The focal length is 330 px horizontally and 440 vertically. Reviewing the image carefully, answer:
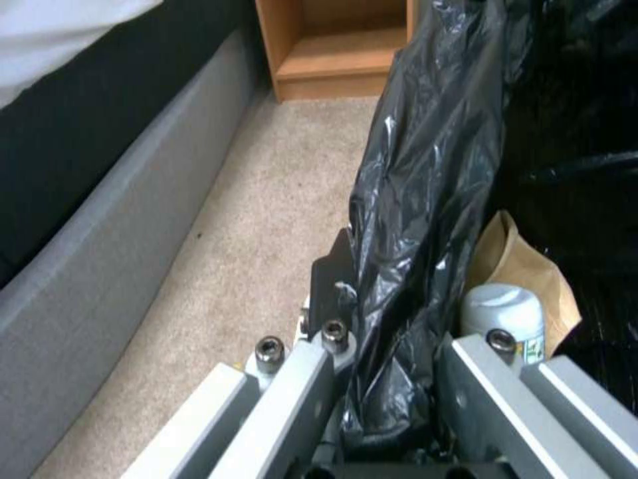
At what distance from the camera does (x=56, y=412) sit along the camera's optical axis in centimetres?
47.5

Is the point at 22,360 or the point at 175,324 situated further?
the point at 175,324

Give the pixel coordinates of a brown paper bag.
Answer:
(526, 265)

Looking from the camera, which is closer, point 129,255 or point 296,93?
point 129,255

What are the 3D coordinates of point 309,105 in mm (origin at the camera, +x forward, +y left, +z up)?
(921, 28, 294)

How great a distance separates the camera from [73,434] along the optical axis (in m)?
0.494

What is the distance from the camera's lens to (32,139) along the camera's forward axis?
0.416 m

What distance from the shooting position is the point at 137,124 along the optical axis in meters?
0.567

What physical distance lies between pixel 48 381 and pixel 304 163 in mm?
554

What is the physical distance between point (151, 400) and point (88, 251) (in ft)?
0.638

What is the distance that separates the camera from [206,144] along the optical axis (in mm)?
751

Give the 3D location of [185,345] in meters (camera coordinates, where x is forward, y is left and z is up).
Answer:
(0.547, 0.227, -0.129)

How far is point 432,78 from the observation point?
0.103 meters

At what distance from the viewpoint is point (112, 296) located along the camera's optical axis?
0.528 metres

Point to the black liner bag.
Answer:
(425, 173)

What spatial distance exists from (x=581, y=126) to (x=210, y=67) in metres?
0.744

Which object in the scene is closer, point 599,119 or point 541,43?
point 541,43

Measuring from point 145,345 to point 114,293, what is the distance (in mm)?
86

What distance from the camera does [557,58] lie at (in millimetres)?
130
